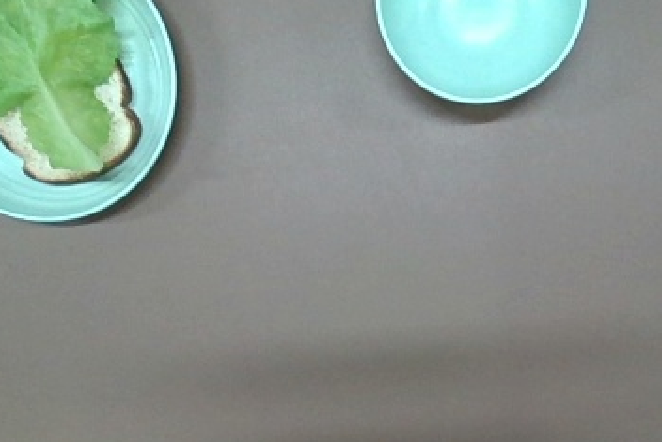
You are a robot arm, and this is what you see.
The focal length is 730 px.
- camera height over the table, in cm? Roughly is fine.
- ~55 cm
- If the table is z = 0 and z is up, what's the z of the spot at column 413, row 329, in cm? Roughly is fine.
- ~0 cm
